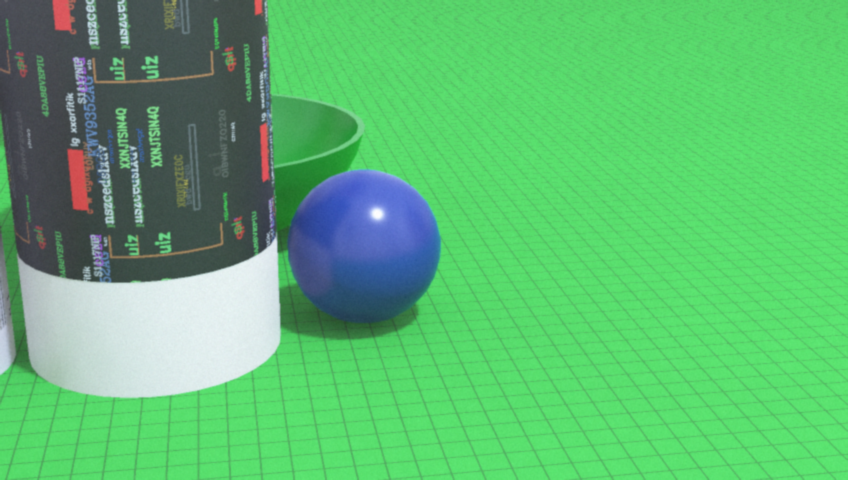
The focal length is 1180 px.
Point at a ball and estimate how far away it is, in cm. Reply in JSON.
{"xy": [364, 246], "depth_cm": 40.9}
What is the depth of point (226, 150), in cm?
37.1
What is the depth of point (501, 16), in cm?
114.5
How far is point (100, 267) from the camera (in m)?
0.369
